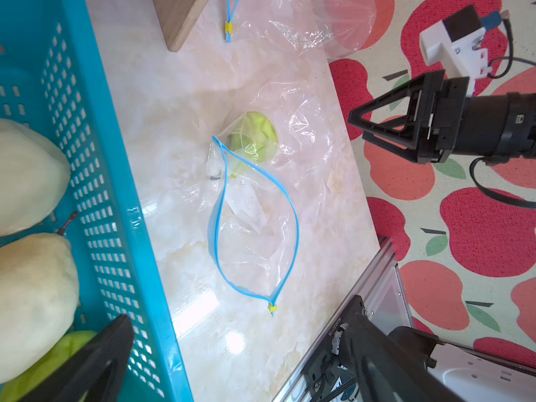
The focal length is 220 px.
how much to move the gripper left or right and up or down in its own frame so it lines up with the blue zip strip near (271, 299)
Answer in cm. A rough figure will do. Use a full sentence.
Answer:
It's 5 centimeters to the right and 20 centimeters down in the gripper's frame.
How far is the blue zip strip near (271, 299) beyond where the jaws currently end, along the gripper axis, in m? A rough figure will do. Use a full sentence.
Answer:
Along the gripper's pointing direction, the blue zip strip near (271, 299) lies ahead of the fingertips by 0.18 meters.
